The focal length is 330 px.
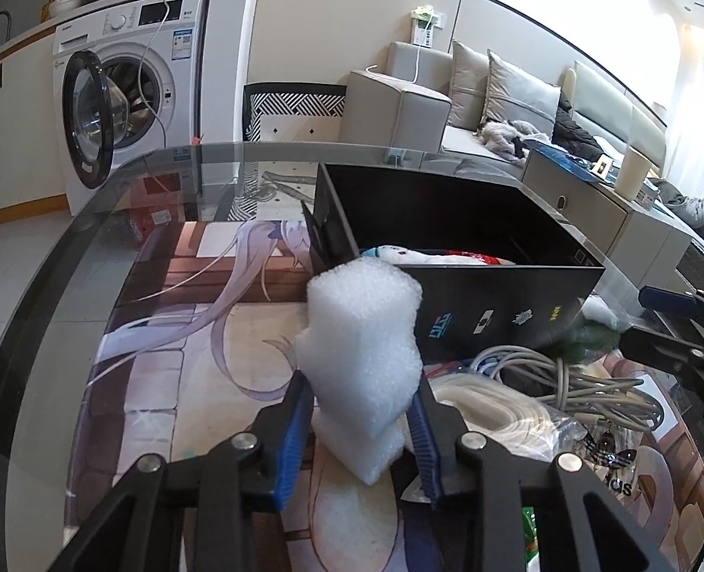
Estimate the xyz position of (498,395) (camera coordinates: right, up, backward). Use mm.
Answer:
(69, -52, -138)

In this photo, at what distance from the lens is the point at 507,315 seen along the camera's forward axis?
0.174 m

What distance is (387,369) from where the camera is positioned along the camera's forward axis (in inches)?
3.43

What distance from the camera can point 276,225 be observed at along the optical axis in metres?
0.282

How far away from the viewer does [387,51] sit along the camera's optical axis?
137.1 centimetres

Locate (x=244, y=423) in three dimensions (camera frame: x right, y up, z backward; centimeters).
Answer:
(-5.3, -6.6, -14.3)

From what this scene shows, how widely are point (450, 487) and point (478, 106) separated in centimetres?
167.5

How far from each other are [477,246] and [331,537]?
264mm

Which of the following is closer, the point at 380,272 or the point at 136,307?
the point at 380,272

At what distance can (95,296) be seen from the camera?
7.25 inches

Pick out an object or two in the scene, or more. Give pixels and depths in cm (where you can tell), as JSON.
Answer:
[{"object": "white foam block", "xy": [363, 361], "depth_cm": 8.6}, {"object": "washing machine", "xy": [124, 85]}, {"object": "black box", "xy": [501, 308], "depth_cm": 16.7}]

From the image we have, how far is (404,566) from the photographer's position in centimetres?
9.9

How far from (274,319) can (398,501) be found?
0.418ft

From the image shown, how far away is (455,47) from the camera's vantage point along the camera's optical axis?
1.243 metres

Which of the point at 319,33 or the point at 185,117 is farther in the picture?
the point at 319,33

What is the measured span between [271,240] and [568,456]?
250mm

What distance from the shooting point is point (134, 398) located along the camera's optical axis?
0.138m

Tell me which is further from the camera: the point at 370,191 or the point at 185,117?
the point at 185,117
